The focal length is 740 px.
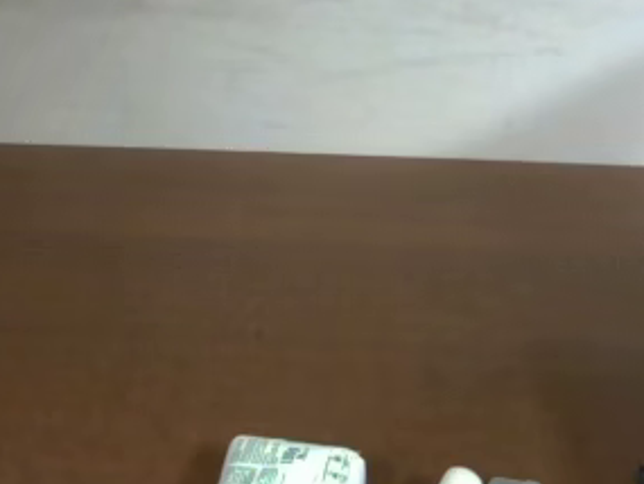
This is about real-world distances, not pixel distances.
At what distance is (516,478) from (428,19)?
0.368m

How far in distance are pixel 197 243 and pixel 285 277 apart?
72 mm

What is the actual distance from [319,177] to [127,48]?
18.6 centimetres

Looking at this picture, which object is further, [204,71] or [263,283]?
[204,71]

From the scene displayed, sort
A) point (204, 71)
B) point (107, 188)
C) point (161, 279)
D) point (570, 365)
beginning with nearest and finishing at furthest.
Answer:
point (570, 365)
point (161, 279)
point (107, 188)
point (204, 71)

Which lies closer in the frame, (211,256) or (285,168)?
(211,256)

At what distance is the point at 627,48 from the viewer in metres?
0.585

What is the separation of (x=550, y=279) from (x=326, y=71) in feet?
0.801

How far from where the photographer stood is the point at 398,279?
0.464m

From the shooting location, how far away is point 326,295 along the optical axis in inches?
17.51

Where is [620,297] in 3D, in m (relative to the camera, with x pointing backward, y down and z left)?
(-0.459, 0.034, -0.181)

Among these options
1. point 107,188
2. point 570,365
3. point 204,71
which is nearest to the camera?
point 570,365

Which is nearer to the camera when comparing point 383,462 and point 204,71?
point 383,462

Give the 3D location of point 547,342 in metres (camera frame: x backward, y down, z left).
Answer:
(-0.416, 0.056, -0.124)

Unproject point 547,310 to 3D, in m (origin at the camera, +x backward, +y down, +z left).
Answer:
(-0.443, 0.041, -0.132)

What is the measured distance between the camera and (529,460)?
33.6 cm

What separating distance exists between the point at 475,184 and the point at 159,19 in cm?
28.1

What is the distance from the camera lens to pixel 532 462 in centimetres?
33.6

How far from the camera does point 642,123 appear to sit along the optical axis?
24.22 inches

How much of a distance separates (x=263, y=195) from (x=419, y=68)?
163 millimetres

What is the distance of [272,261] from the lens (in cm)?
47.6

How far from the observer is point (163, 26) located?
0.572 meters

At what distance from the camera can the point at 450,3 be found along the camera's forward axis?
0.567 meters
